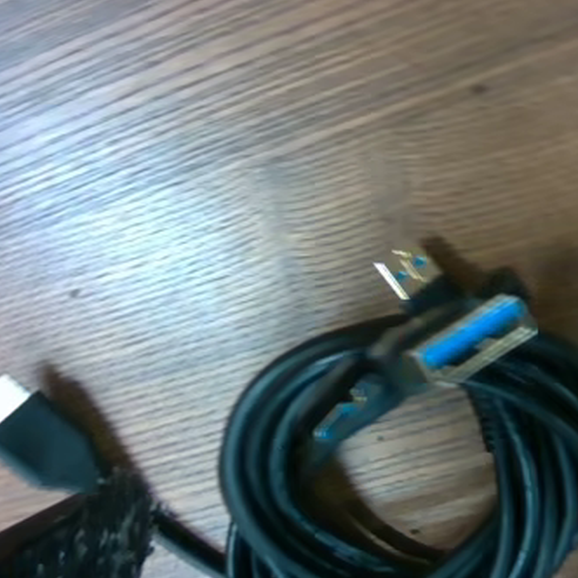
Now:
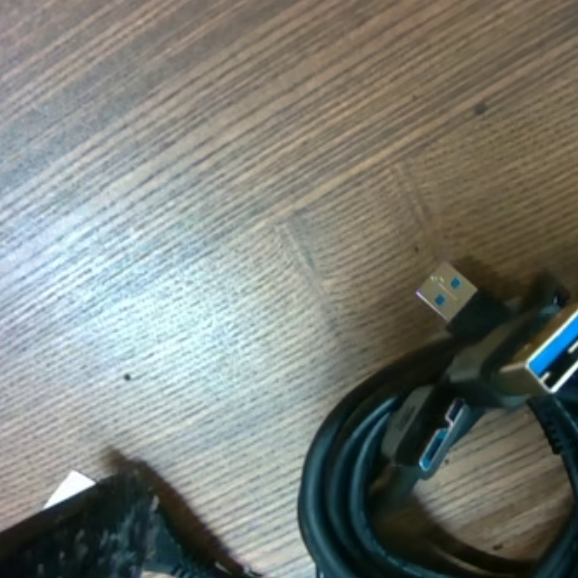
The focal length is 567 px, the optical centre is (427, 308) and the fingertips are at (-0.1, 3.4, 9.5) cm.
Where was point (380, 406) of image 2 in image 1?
[310, 371]
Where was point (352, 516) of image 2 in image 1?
[270, 475]
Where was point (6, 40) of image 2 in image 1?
out of view
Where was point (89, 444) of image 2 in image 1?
[24, 354]
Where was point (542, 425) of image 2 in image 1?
[479, 420]
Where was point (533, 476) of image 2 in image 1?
[464, 468]
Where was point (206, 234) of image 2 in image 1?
[177, 163]
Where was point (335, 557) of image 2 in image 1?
[248, 514]
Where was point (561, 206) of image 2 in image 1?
[542, 205]
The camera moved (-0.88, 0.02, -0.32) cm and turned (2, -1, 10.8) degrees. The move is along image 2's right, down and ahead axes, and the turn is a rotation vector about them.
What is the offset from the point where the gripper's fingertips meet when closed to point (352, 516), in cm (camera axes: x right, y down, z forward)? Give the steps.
In image 1: (270, 475)
Lens distortion: small
Without the rotation = (270, 475) rotated by (-2, 1, -10.8) degrees = (315, 522)
Disparity in x = 315 - 352 = -37 px
Pixels from centre = 315 - 427 = -112 px
Depth = (focal length * move right - pixels from centre * move ahead) / disparity = (567 * (-0.88) - (-112) * (-0.32)) / (-37) = (-498.96 - 35.84) / (-37) = -534.8 / (-37) = 14.5 cm
Right of the camera = (x - centre x) * depth / focal length = (352 - 427) * 14.5 / 567 = -1.9 cm
Down from the camera = (y - centre y) * depth / focal length = (516 - 308) * 14.5 / 567 = 5.3 cm
Offset = (right, down, depth) - fingertips = (-1.9, 5.3, 14.5) - (-0.1, 3.4, 9.5) = (-1.8, 1.9, 5.0) cm
Would closing now pinch that exact spot? no
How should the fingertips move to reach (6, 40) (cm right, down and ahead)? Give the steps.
In image 1: out of view, so can't triangulate
Depth: about 15.1 cm
Right of the camera: about -11.4 cm
Down from the camera: about -7.2 cm
Offset = (right, down, depth) - fingertips = (-11.4, -7.2, 15.1) - (-0.1, 3.4, 9.5) = (-11.3, -10.6, 5.6) cm
Would closing now pinch that exact spot? no
